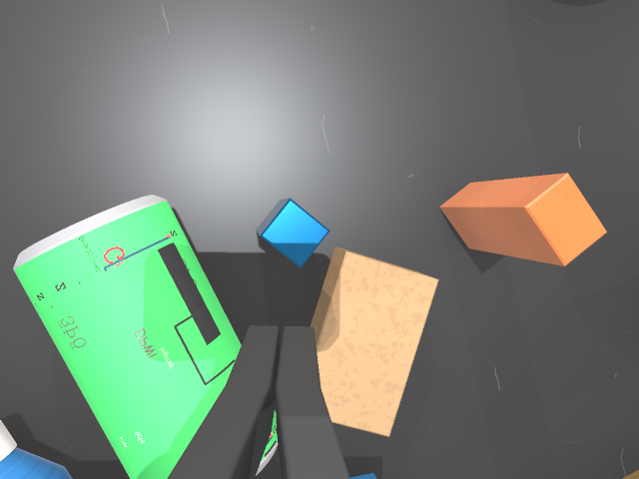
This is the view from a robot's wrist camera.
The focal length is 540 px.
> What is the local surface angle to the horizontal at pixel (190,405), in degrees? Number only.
18
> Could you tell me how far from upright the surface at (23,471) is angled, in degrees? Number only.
19
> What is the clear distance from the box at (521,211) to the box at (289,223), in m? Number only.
0.068
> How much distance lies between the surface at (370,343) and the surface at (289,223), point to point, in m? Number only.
0.075
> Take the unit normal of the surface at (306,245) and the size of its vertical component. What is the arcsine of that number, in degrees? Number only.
90
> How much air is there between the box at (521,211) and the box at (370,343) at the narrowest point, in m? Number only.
0.029
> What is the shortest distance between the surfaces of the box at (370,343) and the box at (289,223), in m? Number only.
0.016
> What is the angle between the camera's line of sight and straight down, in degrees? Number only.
9
